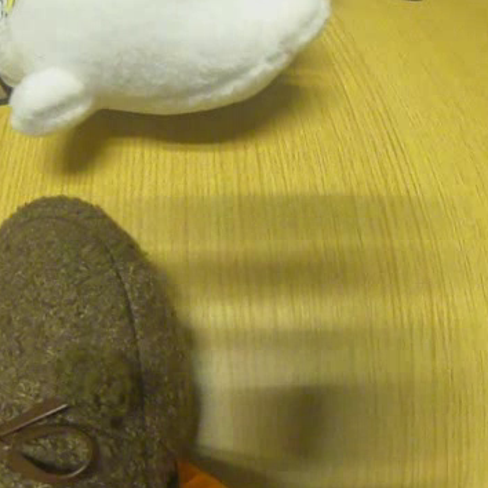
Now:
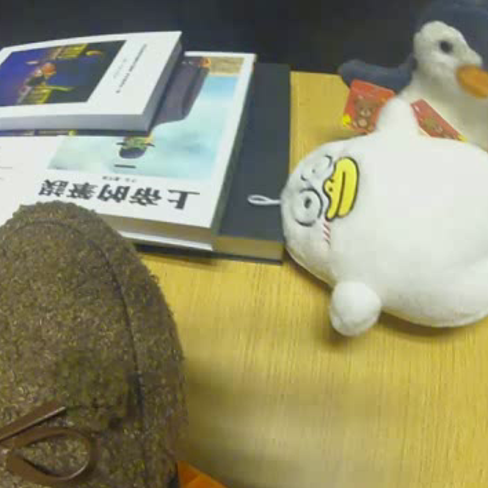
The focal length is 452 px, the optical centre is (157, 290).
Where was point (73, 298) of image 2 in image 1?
moved
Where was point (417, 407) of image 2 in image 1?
[202, 239]
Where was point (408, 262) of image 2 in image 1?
[94, 16]
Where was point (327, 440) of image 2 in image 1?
hidden
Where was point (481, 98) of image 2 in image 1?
out of view
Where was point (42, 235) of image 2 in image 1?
moved
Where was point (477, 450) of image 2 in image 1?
[333, 297]
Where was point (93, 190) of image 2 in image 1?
out of view
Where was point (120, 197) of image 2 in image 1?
out of view
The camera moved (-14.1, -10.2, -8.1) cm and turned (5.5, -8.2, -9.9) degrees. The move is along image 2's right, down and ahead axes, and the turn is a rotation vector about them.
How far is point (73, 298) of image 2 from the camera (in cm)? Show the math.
In image 1: it moved, so can't triangulate
Estimated depth ≈ 13.0 cm
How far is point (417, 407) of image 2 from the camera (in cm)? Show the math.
In image 1: (202, 239)
Lens distortion: too large to triangulate
Estimated depth ≈ 29.3 cm
